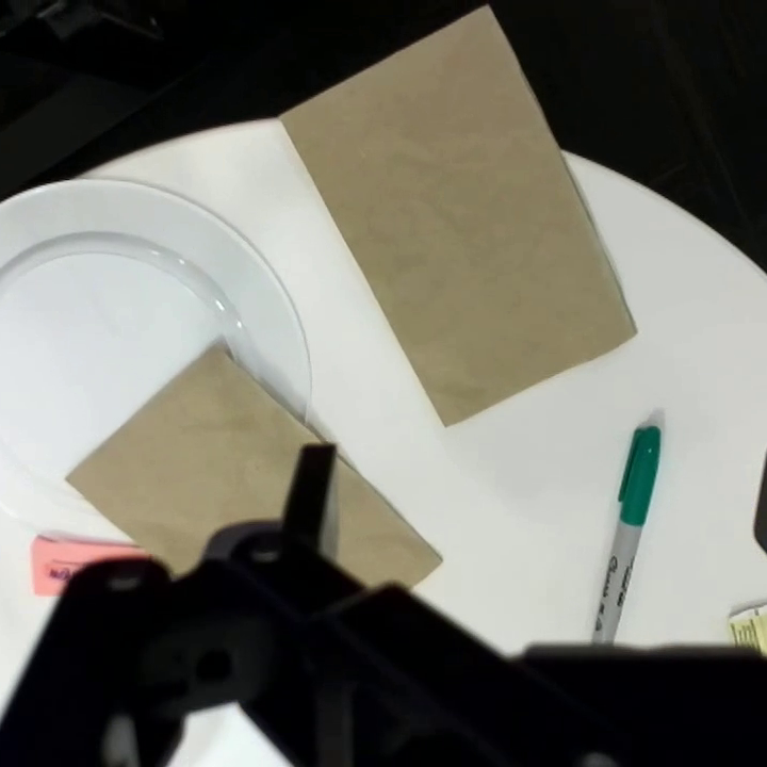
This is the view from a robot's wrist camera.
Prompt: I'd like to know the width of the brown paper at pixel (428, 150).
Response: 4.0 inches.

